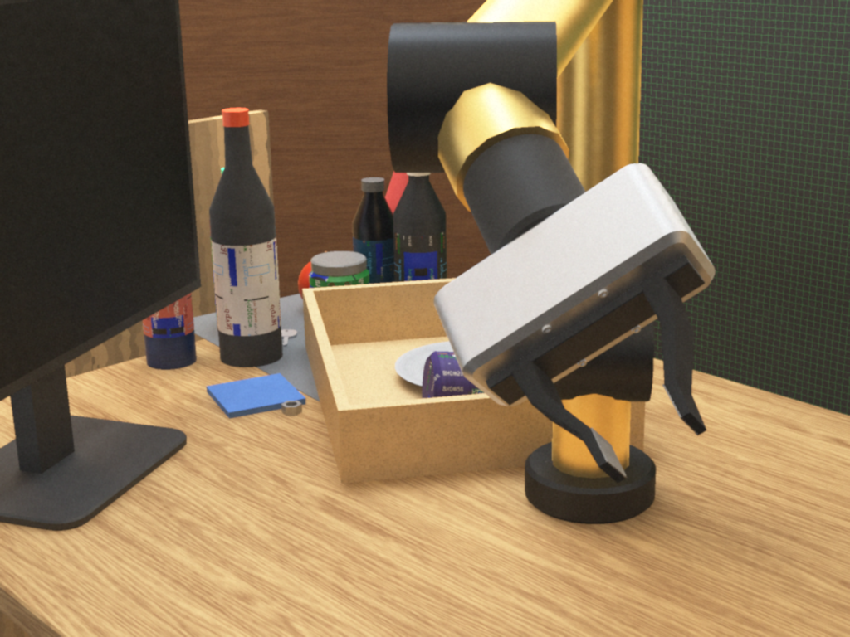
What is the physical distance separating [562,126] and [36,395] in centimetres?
55.5

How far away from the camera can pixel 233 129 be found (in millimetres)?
1454

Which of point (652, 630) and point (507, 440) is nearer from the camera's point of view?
point (652, 630)

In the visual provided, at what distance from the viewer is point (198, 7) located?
13.013 feet

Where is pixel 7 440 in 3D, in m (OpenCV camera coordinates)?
(-0.435, 0.127, 1.330)

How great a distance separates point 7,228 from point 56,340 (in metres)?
0.13

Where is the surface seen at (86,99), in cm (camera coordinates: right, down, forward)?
(-32.5, -21.1, 122.4)

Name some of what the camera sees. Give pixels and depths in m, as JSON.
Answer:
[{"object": "key", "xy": [288, 336], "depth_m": 1.614}, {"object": "tile", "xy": [254, 395], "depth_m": 1.415}]

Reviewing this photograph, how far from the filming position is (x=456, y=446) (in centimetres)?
122.2

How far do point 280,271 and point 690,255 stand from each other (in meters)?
3.65

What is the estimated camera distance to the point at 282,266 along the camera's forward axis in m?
4.24

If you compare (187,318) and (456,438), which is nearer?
(456,438)

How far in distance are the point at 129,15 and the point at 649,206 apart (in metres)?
0.80

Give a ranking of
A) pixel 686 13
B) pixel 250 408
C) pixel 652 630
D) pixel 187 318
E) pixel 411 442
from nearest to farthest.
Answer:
pixel 652 630, pixel 411 442, pixel 250 408, pixel 187 318, pixel 686 13

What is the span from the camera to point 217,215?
146.9 centimetres

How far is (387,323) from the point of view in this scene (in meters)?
1.58

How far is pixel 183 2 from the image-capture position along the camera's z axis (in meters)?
3.96

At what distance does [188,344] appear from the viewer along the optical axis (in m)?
1.52
